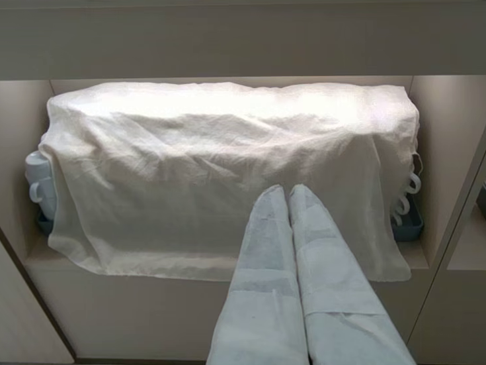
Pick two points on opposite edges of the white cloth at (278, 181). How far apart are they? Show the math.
Real size: about 67.7 cm
Opposite edges: (54, 181), (408, 182)
Size in the image = sqrt((408 - 54)^2 + (182 - 181)^2) = 354 px
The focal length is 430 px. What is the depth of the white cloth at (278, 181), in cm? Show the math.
Depth = focal length * real size / size in the image = 430 * 67.7 / 354 = 82.2 cm
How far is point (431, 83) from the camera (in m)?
0.808
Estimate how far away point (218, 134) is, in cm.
84.0
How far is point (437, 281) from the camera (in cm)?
85.6
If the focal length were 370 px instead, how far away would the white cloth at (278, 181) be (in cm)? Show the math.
Depth = focal length * real size / size in the image = 370 * 67.7 / 354 = 70.8 cm
